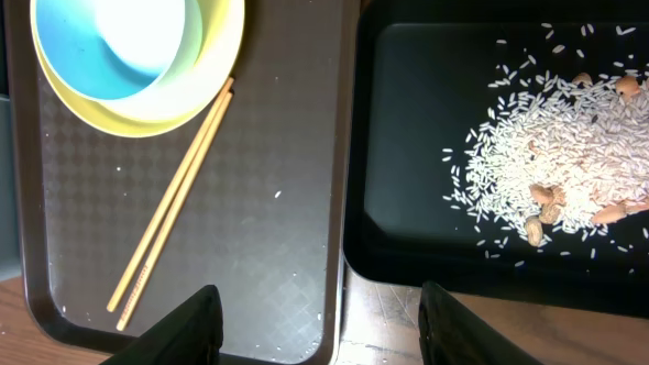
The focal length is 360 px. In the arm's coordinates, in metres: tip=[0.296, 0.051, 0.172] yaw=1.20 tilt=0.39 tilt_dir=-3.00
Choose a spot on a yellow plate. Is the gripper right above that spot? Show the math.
Yellow plate: at (171, 110)
Where the gripper would land: (361, 210)
Error right in the image ≈ -0.154 m
Error up in the image ≈ 0.075 m
Image right, in the arm's axes = (cos(yaw), sin(yaw)) = (cos(1.20), sin(1.20)) = (0.362, 0.932)
Image up, in the arm's axes = (-sin(yaw), cos(yaw)) = (-0.932, 0.362)
Move = error right × image right + error up × image up = -0.154 × (0.362, 0.932) + 0.075 × (-0.932, 0.362) = (-0.126, -0.116) m
New position = tip + move = (0.296, 0.051) + (-0.126, -0.116) = (0.170, -0.065) m
Length of the move = √((-0.126)² + (-0.116)²) = 0.171 m
Lined up (within 0.02 m)? 0.171 ≥ 0.02, so no
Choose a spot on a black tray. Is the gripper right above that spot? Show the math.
Black tray: at (430, 53)
Where the gripper would land: (361, 210)
Error right in the image ≈ 0.046 m
Error up in the image ≈ 0.112 m
Image right, in the arm's axes = (cos(yaw), sin(yaw)) = (cos(1.20), sin(1.20)) = (0.362, 0.932)
Image up, in the arm's axes = (-sin(yaw), cos(yaw)) = (-0.932, 0.362)
Move = error right × image right + error up × image up = 0.046 × (0.362, 0.932) + 0.112 × (-0.932, 0.362) = (-0.088, 0.083) m
New position = tip + move = (0.296, 0.051) + (-0.088, 0.083) = (0.208, 0.134) m
Length of the move = √((-0.088)² + 0.083²) = 0.121 m
Lined up (within 0.02 m)? 0.121 ≥ 0.02, so no
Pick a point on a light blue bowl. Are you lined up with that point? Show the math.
Light blue bowl: at (110, 28)
Where the gripper would land: (361, 210)
Error right in the image ≈ -0.207 m
Error up in the image ≈ 0.144 m
Image right, in the arm's axes = (cos(yaw), sin(yaw)) = (cos(1.20), sin(1.20)) = (0.362, 0.932)
Image up, in the arm's axes = (-sin(yaw), cos(yaw)) = (-0.932, 0.362)
Move = error right × image right + error up × image up = -0.207 × (0.362, 0.932) + 0.144 × (-0.932, 0.362) = (-0.209, -0.141) m
New position = tip + move = (0.296, 0.051) + (-0.209, -0.141) = (0.087, -0.090) m
Length of the move = √((-0.209)² + (-0.141)²) = 0.252 m
Lined up (within 0.02 m)? 0.252 ≥ 0.02, so no
